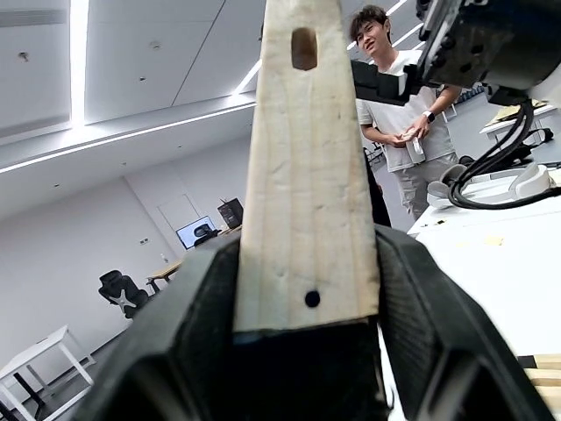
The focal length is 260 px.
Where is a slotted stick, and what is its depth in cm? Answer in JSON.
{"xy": [308, 265], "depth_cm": 7.3}
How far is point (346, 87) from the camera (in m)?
0.091
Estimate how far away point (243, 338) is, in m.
0.068
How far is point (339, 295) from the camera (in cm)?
7.0
